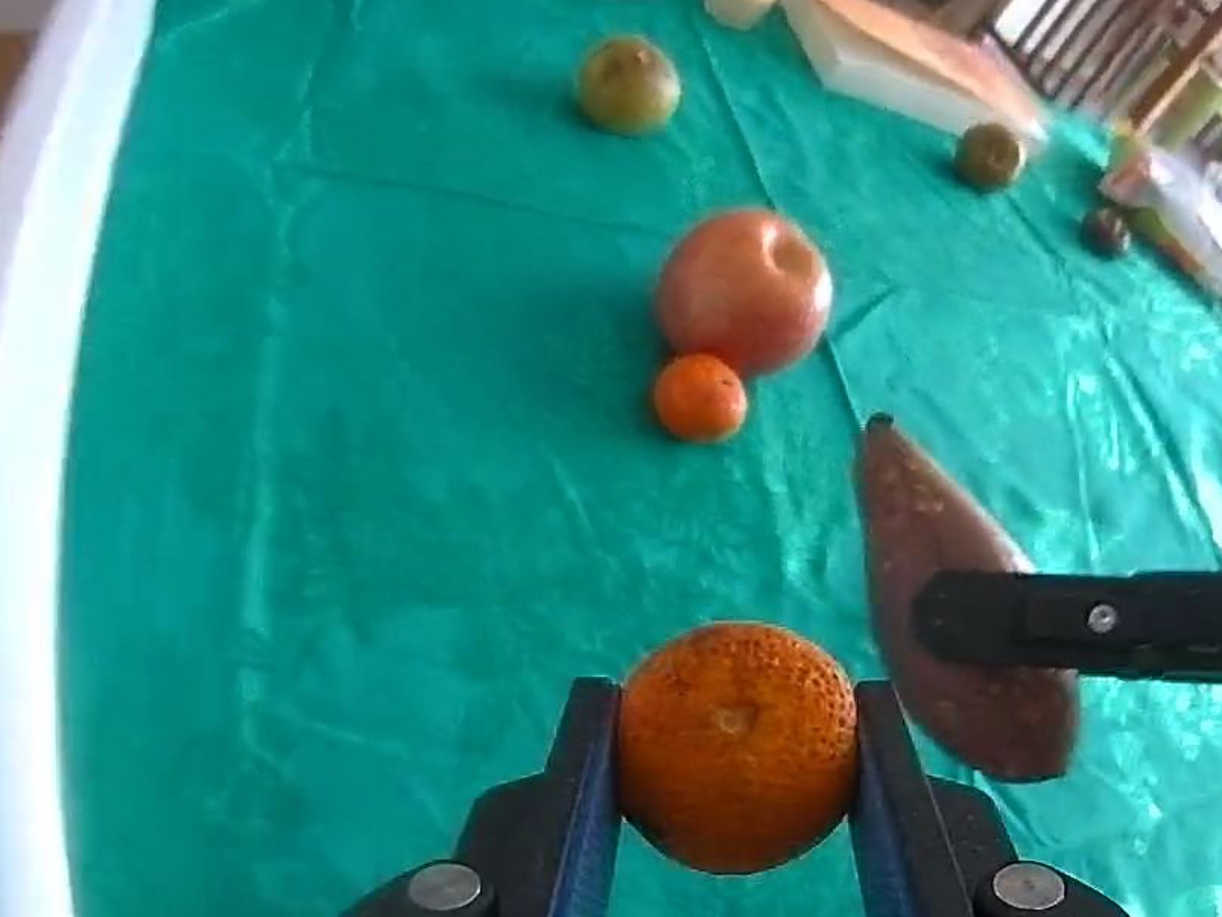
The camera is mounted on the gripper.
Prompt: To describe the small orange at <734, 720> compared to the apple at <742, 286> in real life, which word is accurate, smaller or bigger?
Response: smaller

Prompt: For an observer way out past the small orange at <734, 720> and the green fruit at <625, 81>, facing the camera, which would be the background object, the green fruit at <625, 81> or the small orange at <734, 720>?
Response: the small orange

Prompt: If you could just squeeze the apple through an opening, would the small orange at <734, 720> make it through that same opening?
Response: yes

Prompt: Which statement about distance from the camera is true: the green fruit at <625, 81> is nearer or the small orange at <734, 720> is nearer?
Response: the small orange is nearer

